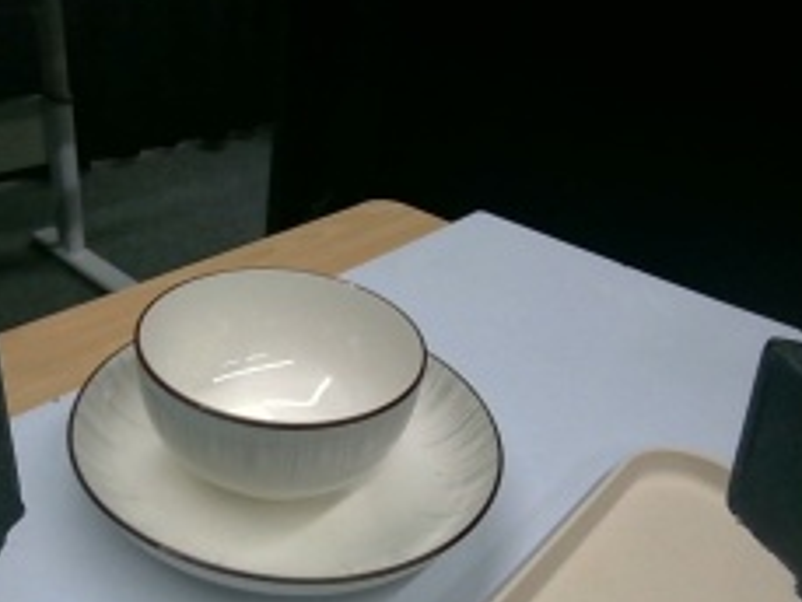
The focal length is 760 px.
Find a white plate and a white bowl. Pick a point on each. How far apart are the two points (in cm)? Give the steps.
White plate: at (341, 544), depth ≈ 30.2 cm
White bowl: at (281, 355), depth ≈ 35.8 cm
Difference across the image ≈ 8.2 cm
Depth difference = 35.8 - 30.2 = 5.6 cm
Total distance = √(difference across the image² + depth difference²) = √(8.2² + 5.6²) = 9.9 cm
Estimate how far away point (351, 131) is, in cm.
138.3
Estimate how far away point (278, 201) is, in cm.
155.4
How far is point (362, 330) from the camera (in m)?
0.333
